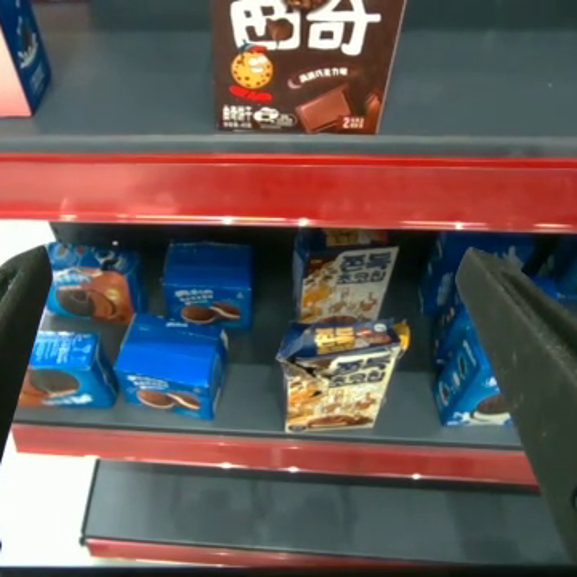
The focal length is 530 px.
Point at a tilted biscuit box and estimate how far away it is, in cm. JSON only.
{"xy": [343, 377], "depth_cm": 50.7}
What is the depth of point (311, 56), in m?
0.217
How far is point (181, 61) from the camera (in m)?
0.307
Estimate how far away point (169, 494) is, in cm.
91.1
